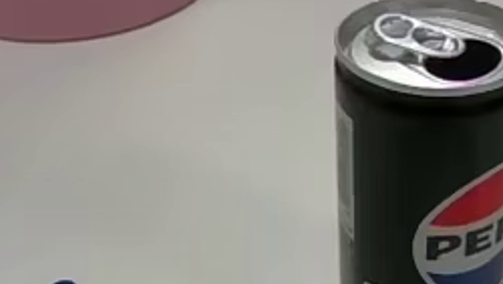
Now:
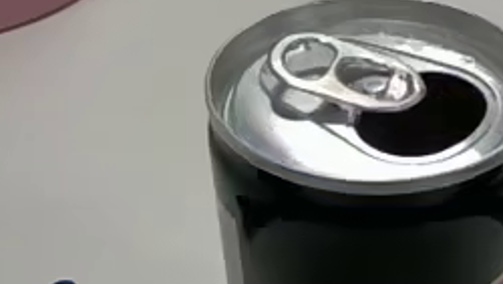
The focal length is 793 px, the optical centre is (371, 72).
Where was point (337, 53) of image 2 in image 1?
[412, 25]
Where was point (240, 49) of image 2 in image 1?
[353, 21]
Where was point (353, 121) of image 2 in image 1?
[421, 62]
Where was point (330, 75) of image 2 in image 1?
[409, 37]
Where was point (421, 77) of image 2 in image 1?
[463, 41]
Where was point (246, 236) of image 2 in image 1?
[356, 128]
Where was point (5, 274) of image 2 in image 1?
[155, 198]
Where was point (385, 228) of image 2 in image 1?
[441, 117]
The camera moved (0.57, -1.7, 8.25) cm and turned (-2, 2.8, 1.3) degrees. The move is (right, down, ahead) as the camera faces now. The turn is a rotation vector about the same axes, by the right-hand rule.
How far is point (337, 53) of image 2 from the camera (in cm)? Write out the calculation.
Match in image 1: (412, 25)
Lens distortion: small
Corrected for the turn = (412, 25) rotated by (2, -2.8, -1.3) degrees = (372, -3)
Shift in y = -3 - 53 = -56 px
Pixels from centre = -3 - 72 = -75 px
Depth = (focal length · move down - pixels from centre · move ahead) / shift = (793 · (-1.7) - (-75) · 8.25) / (-56) = (-1348.1 - (-618.75)) / (-56) = -729.35 / (-56) = 13.0 cm
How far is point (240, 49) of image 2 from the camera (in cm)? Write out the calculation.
Match in image 1: (353, 21)
Lens distortion: small
Corrected for the turn = (353, 21) rotated by (2, -2.8, -1.3) degrees = (313, -6)
Shift in x = 313 - 240 = 73 px
Pixels from centre = 313 - 371 = -58 px
Depth = (focal length · move right - pixels from centre · move ahead) / shift = (793 · 0.57 - (-58) · 8.25) / 73 = (452.01 - (-478.5)) / 73 = 930.51 / 73 = 12.7 cm
